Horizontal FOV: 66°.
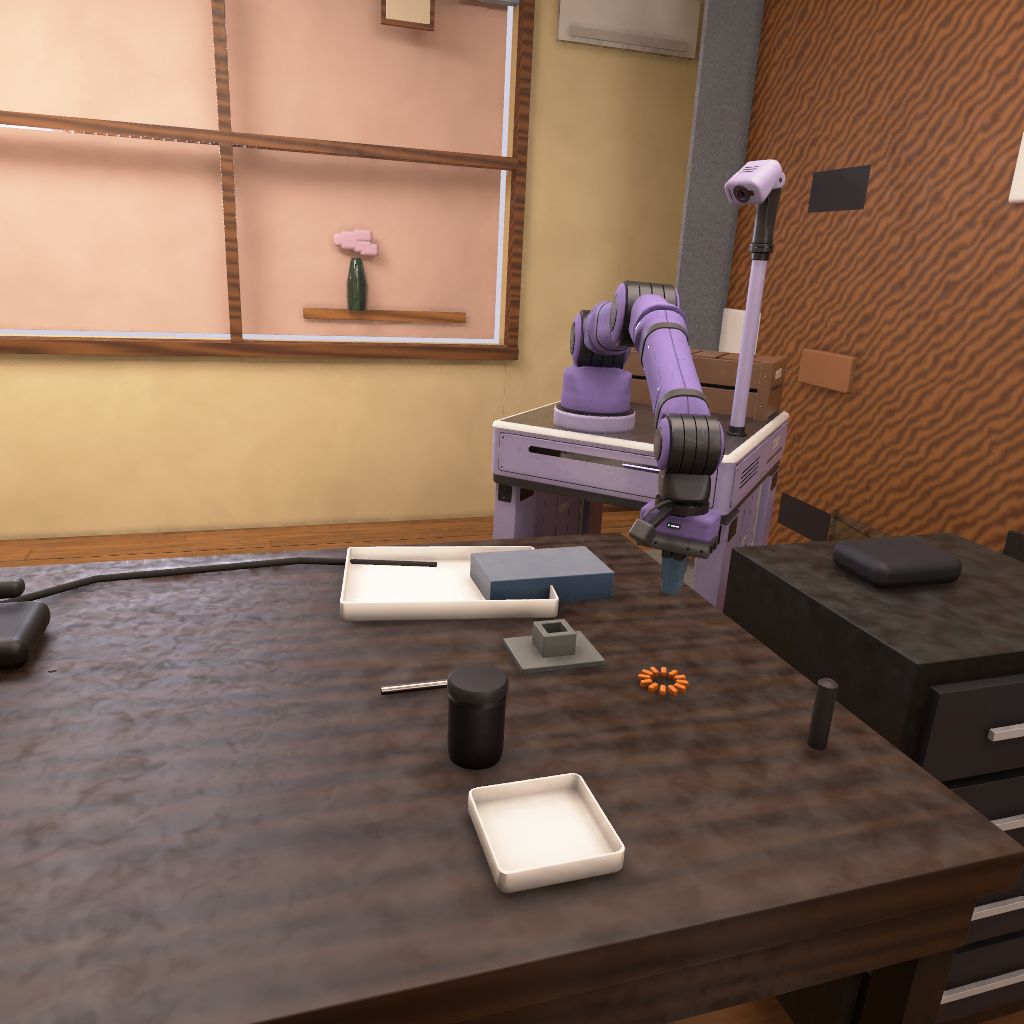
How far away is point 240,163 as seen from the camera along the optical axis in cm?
353.4

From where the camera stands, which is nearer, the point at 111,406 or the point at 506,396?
the point at 111,406

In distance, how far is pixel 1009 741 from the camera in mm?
1142

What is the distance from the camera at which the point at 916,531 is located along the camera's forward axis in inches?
92.43

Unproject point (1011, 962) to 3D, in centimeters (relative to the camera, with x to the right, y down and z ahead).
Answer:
(83.4, 75.2, 132.0)

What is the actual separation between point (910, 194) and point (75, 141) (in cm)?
323.4

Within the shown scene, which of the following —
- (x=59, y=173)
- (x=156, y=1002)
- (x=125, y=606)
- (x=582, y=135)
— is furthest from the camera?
(x=582, y=135)

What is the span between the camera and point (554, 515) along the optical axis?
2.219m

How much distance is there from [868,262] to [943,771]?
1856 millimetres

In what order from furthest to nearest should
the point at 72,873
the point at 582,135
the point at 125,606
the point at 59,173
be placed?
the point at 582,135 → the point at 59,173 → the point at 125,606 → the point at 72,873

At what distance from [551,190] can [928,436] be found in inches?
89.22

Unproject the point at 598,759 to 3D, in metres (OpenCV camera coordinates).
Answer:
(0.105, 0.300, 0.957)

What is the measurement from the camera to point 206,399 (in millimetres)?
3641

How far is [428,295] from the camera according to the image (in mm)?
3951

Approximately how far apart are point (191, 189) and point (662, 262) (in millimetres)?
2282

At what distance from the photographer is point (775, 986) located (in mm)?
800

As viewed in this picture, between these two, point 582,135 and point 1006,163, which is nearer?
point 1006,163

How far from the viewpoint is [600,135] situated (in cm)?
380.5

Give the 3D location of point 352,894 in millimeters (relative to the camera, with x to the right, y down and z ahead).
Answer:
(-149, 357, 737)

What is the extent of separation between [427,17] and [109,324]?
1949 mm

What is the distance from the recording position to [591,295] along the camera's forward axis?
4.034m

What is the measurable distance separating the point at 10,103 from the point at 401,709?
136.96 inches
